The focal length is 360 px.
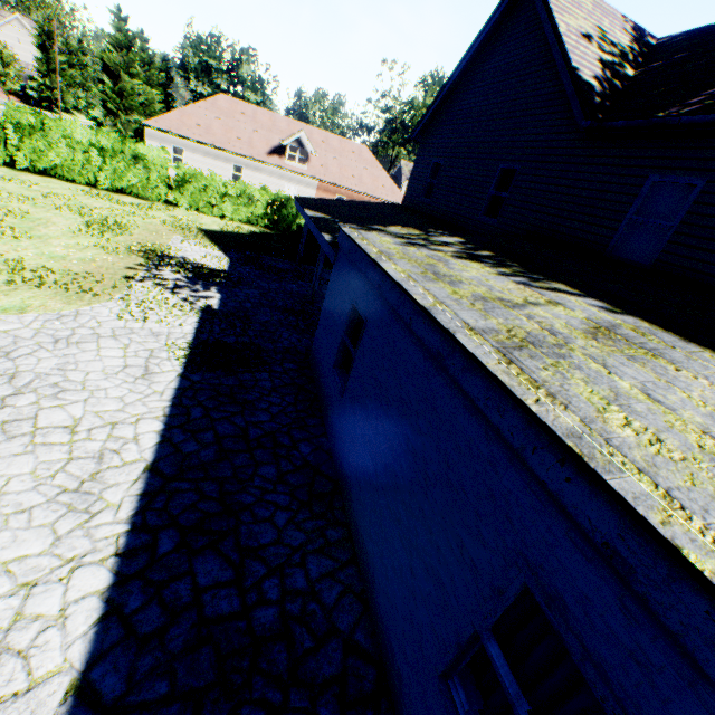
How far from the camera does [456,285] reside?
457cm

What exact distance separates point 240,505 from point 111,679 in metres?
2.10

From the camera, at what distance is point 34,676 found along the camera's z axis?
3.05m

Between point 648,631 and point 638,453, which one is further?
point 638,453

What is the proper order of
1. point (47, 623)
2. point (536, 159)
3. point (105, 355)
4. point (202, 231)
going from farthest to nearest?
point (202, 231) > point (536, 159) > point (105, 355) > point (47, 623)

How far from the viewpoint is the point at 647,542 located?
1684mm

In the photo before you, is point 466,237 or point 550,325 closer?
point 550,325

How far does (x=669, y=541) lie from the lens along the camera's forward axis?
60.0 inches

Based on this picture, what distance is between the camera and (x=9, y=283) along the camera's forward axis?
330 inches

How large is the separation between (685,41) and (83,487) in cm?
1784

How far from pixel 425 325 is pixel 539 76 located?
10539 mm

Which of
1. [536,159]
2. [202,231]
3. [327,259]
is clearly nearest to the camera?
[536,159]

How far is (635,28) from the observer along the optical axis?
1159cm

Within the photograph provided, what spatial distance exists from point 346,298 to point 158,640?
5502 mm

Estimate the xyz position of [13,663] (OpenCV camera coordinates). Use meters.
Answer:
(-2.96, 2.64, 3.08)

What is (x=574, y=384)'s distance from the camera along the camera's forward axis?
2.62 metres

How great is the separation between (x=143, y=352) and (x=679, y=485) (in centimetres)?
848

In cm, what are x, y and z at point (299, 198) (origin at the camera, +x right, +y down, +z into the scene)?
(-256, -708, 1589)

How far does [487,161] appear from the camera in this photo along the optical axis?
11.6 meters

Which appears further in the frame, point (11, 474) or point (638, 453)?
point (11, 474)

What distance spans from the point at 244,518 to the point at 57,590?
6.42 feet

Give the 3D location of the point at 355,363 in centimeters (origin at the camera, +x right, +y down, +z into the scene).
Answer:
(-3, 10, 597)

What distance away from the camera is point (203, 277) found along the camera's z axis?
12.5 m
